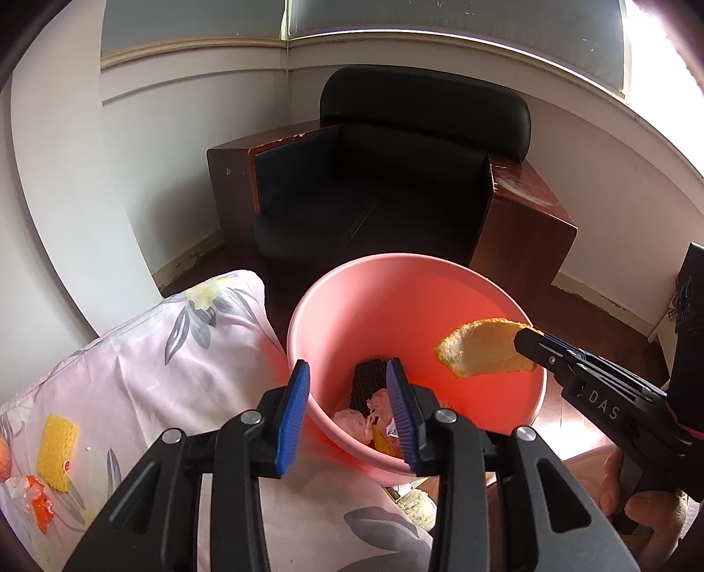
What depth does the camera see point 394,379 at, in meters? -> 0.105 m
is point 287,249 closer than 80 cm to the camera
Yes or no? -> yes
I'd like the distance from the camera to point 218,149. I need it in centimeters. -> 58.0 cm
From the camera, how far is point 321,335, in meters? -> 0.259 m
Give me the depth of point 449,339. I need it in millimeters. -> 184 mm
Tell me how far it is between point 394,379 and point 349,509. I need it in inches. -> 4.3 in
